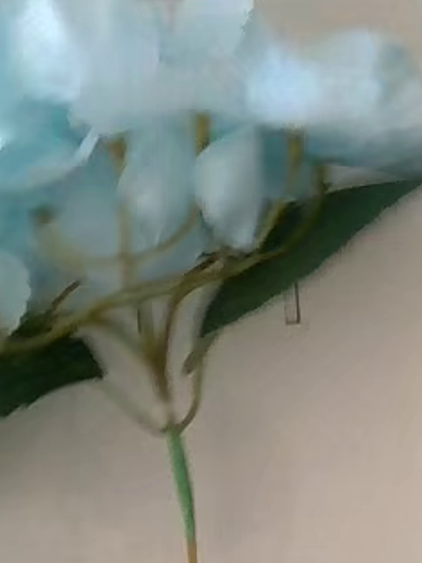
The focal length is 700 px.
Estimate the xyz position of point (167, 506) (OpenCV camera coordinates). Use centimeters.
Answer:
(-1.4, 7.2, 21.8)

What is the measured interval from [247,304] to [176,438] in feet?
0.157

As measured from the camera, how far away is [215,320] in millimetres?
218

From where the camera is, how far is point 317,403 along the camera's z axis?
0.223m

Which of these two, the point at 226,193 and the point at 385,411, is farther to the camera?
the point at 385,411

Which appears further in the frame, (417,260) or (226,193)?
(417,260)

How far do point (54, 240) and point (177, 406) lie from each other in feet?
0.281

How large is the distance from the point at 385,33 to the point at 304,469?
14.4cm

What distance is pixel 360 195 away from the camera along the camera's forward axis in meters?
0.214

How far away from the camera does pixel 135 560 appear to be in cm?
21.7

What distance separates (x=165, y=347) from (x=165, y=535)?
61 mm

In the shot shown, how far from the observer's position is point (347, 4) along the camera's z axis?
0.759 ft

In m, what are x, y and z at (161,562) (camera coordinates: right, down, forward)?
(-0.016, 0.090, 0.217)

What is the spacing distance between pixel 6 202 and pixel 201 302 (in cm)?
8.4

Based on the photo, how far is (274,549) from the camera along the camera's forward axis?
218 millimetres

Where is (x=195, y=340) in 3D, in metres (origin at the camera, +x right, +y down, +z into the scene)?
(-0.005, 0.019, 0.220)

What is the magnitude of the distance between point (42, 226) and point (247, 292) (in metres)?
0.081

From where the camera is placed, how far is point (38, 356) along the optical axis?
0.663ft

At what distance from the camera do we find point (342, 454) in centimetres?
22.2

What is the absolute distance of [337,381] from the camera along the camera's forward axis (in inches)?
8.80
